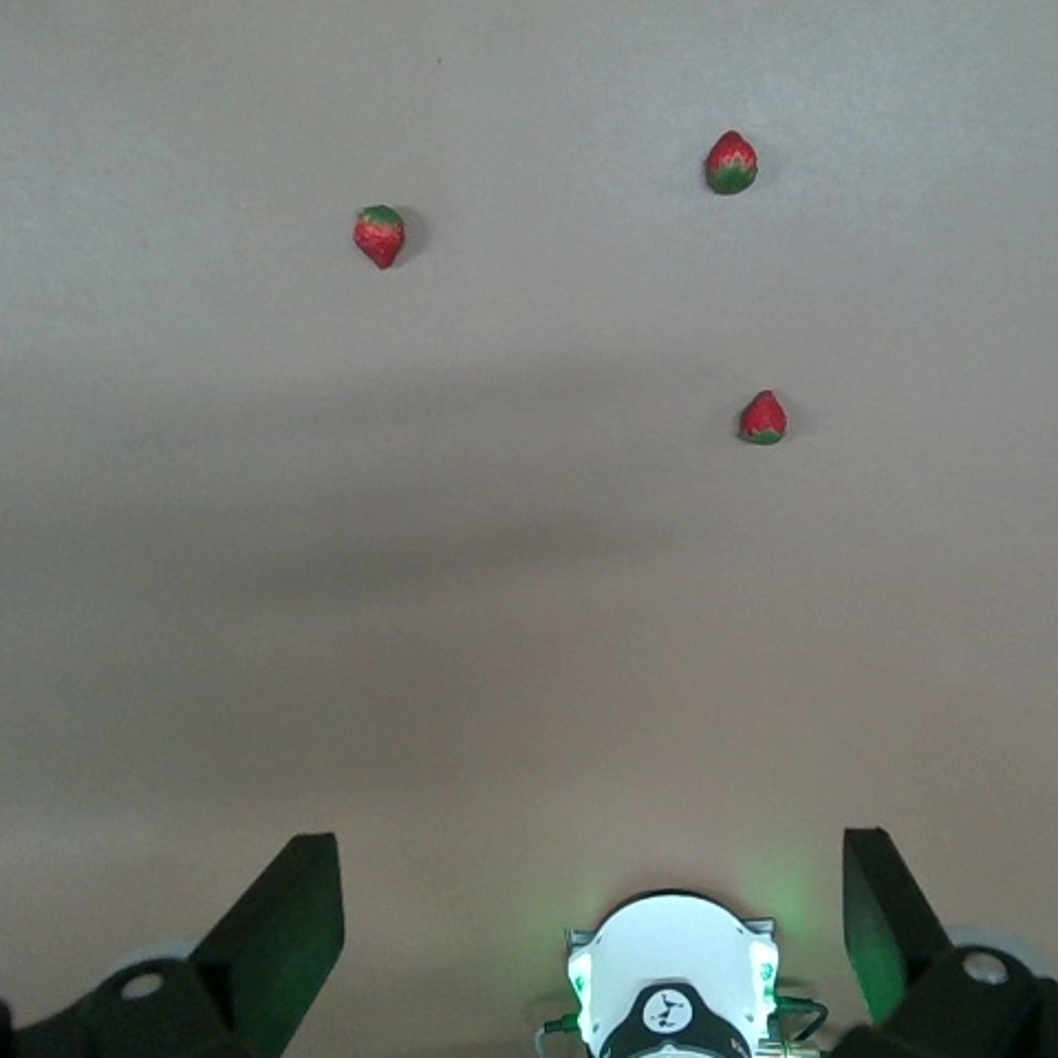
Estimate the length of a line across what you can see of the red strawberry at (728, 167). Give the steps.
Actual span ≈ 3.5 cm
Endpoints: (710, 186), (751, 145)
Apparent span = √((751 − 710)² + (186 − 145)²) = 58 px
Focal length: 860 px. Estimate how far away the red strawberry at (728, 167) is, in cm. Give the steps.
Distance = focal length × actual span / apparent span = 860 × 3.5 / 58 = 51.9 cm
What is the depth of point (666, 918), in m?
0.727
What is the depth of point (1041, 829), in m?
0.735
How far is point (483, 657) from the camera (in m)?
0.684
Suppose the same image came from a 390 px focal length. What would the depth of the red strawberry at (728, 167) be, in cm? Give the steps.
Distance = focal length × actual span / apparent span = 390 × 3.5 / 58 = 23.5 cm
